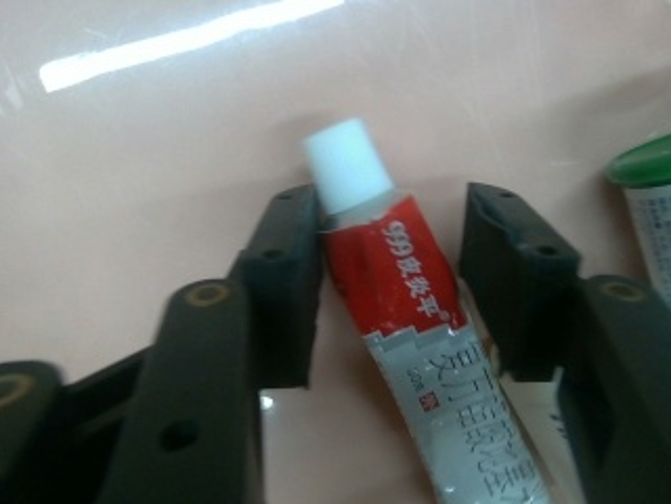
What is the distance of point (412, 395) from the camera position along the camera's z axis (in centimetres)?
9.6

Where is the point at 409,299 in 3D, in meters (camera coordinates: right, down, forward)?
(0.015, 0.009, 0.090)

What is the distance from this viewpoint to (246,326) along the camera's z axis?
0.211ft

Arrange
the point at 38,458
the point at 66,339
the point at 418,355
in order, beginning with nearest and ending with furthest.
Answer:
1. the point at 38,458
2. the point at 418,355
3. the point at 66,339

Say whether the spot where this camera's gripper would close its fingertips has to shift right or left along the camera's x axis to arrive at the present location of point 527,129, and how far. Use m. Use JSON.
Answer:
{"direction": "right", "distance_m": 0.031}

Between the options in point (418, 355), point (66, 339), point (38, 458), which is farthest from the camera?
point (66, 339)

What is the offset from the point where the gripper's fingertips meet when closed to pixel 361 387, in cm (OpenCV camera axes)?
(-0.6, 3.8, 0.6)

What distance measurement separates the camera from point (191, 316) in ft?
0.221

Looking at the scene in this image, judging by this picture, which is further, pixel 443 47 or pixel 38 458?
pixel 443 47

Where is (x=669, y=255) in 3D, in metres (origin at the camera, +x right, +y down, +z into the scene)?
(0.063, 0.001, 0.081)

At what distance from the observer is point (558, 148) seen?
0.335ft

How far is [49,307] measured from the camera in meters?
0.115

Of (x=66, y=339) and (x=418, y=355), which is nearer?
(x=418, y=355)

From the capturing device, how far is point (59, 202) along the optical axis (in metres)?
0.110

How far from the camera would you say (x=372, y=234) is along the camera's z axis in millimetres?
86

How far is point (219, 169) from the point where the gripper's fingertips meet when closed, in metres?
0.042

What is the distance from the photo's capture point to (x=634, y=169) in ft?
0.264

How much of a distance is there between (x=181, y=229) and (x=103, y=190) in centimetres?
2.0

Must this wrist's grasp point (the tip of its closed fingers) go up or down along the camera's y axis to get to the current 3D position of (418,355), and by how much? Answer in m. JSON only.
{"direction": "down", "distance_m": 0.026}

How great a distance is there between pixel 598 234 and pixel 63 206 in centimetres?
12.6

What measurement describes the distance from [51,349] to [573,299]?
0.118m

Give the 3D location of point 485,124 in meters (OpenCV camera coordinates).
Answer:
(0.035, -0.029, 0.102)

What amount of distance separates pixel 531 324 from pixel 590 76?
0.212 ft

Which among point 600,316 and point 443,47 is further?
point 443,47

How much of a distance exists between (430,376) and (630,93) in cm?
7.9

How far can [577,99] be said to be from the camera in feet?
0.329
